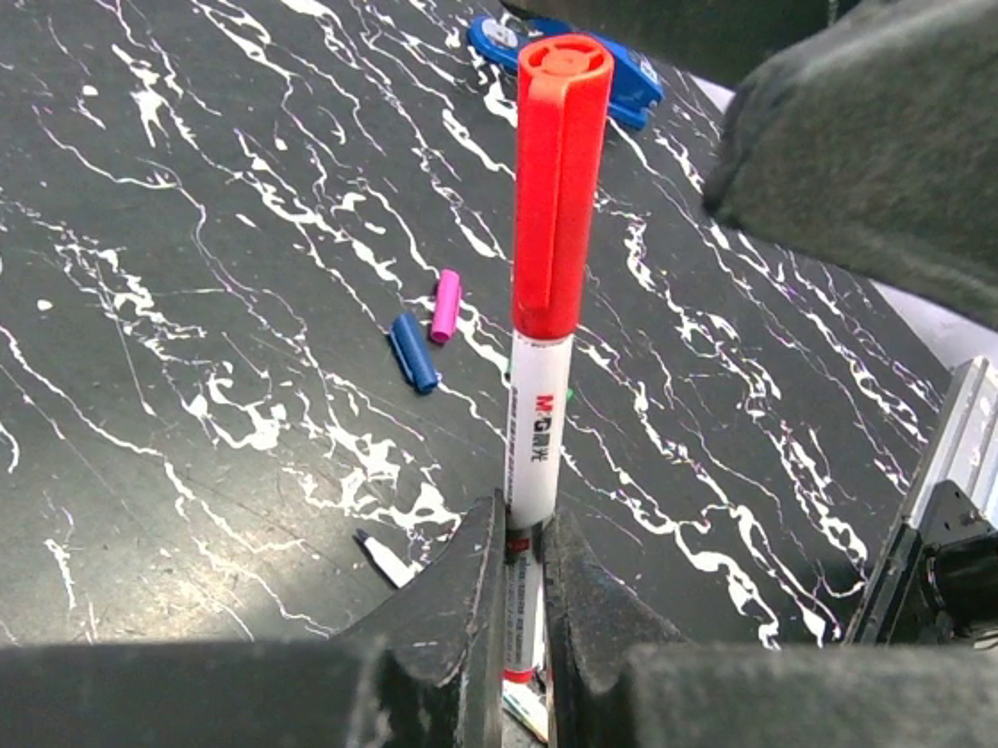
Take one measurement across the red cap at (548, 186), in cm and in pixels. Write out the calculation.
Real size ~ 1.1 cm
Endpoints: (517, 185), (595, 188)
Apparent size = sqrt((595 - 517)**2 + (188 - 185)**2) = 78 px
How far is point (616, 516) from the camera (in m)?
0.392
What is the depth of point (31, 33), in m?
0.339
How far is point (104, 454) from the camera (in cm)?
28.0
